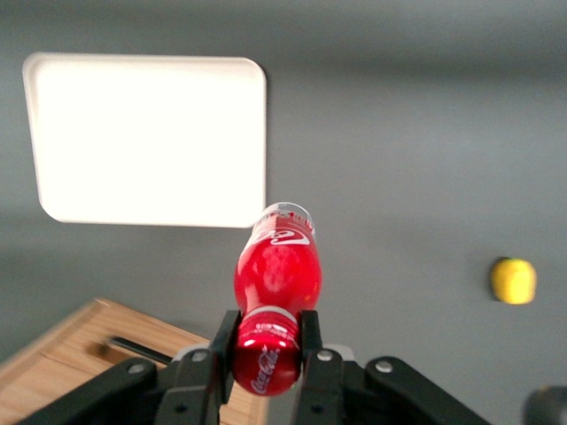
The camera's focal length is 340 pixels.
Prompt: Locate a cabinet and estimate the distance from the camera (inches).
Response: <54, 373>, 17.3 inches

Prompt: Where in the image can you see the tray?
Response: <151, 141>

